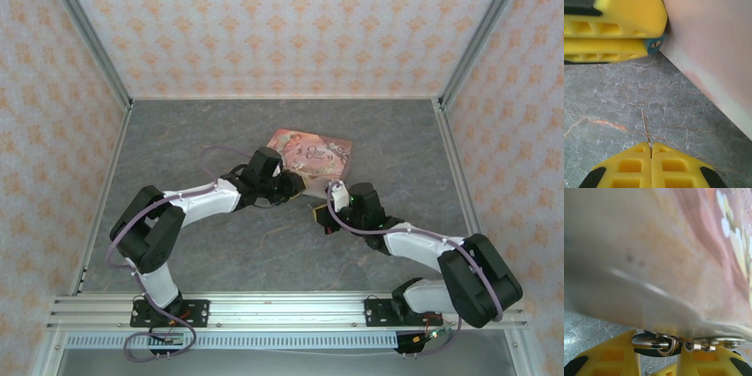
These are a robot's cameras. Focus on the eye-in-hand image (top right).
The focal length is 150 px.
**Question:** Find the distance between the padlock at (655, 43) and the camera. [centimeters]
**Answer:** 9.5 centimeters

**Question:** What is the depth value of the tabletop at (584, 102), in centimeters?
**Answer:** 23.0 centimeters

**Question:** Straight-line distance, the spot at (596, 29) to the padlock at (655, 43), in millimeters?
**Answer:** 37 millimeters

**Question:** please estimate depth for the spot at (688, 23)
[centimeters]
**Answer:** 7.6 centimeters

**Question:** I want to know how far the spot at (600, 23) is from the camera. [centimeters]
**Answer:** 6.7 centimeters

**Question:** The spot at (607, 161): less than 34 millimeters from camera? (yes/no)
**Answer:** no

